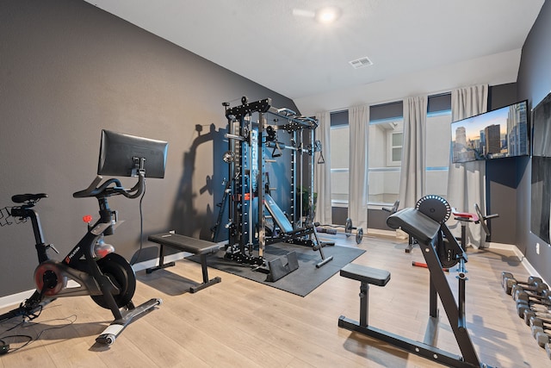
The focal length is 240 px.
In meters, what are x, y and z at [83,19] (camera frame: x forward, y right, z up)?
(2.78, -2.20, 1.88)

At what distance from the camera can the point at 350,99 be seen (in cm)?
561

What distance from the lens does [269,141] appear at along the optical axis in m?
3.49

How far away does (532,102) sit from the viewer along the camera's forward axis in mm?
3129

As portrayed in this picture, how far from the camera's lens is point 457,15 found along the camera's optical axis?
2.98m

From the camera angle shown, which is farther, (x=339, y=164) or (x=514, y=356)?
(x=339, y=164)

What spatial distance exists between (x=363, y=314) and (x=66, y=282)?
244 cm

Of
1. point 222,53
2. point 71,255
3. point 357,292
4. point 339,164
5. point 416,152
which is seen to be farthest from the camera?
point 339,164

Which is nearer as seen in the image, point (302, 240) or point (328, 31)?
point (328, 31)

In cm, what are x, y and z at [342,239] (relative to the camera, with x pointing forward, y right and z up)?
(505, 138, -114)

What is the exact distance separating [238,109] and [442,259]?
295cm

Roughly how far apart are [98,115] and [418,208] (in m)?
3.55

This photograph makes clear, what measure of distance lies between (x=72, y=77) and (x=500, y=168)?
6456mm

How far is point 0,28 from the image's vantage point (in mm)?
2275

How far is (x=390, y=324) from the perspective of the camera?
2.01 m

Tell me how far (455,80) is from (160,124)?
16.8ft

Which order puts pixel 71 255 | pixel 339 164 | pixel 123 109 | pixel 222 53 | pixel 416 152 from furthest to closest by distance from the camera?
pixel 339 164 > pixel 416 152 > pixel 222 53 > pixel 123 109 > pixel 71 255

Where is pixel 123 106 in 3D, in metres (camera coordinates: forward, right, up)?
(3.12, -1.95, 0.99)

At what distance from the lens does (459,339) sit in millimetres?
1497

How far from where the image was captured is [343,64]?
14.0ft

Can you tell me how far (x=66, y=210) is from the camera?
2.69m

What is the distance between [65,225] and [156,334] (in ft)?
5.75

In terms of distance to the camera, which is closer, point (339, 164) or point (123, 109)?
point (123, 109)
